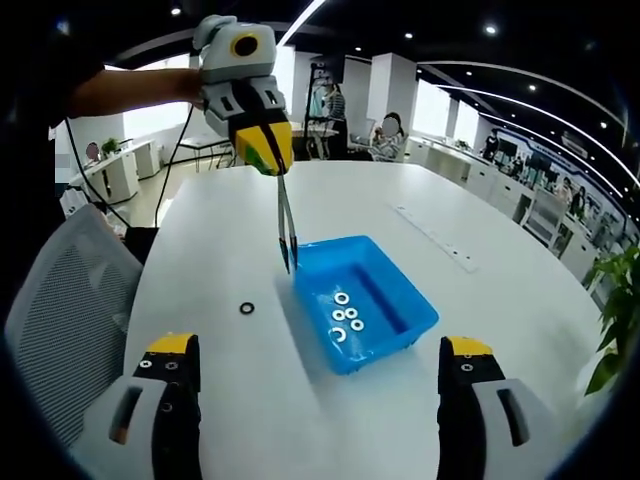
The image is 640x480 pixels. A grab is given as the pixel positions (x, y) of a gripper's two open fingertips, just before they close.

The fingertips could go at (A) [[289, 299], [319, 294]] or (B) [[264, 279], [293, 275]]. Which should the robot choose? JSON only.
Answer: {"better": "A", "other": "finger_hits_object"}

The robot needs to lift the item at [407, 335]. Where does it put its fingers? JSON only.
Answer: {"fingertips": [[296, 316], [328, 312]]}

